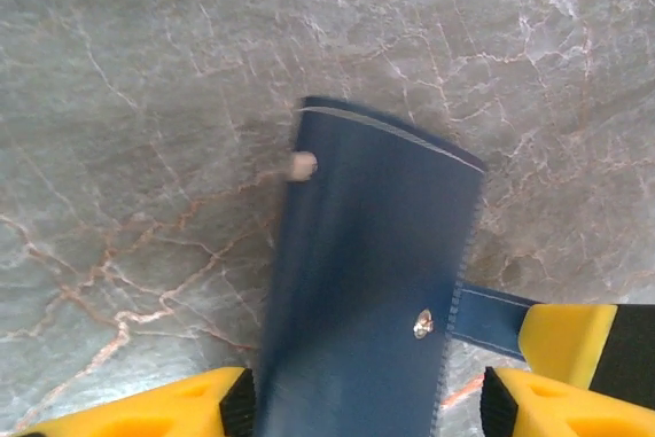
How far in front of the end effector tip, along its axis, is the metal snap stud at pixel (425, 324)? Roughly 3.7 centimeters.
You're trying to reach the metal snap stud at pixel (425, 324). Move left or right? Pretty sure it's right.
